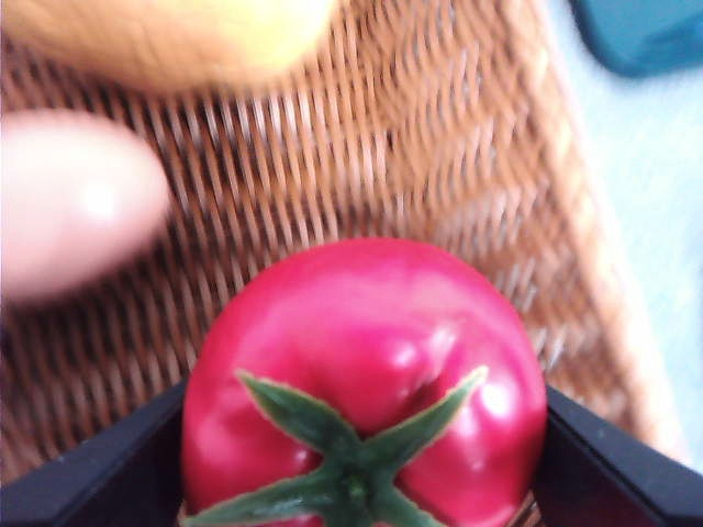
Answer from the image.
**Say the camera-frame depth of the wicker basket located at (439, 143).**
16.1 cm

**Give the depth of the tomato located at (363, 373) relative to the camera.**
8.8 cm

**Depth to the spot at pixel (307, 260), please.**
10.5 cm

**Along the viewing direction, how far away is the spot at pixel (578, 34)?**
21.4 cm

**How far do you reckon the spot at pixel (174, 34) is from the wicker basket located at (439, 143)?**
8.3 cm

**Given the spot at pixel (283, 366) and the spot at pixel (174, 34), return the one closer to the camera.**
the spot at pixel (283, 366)

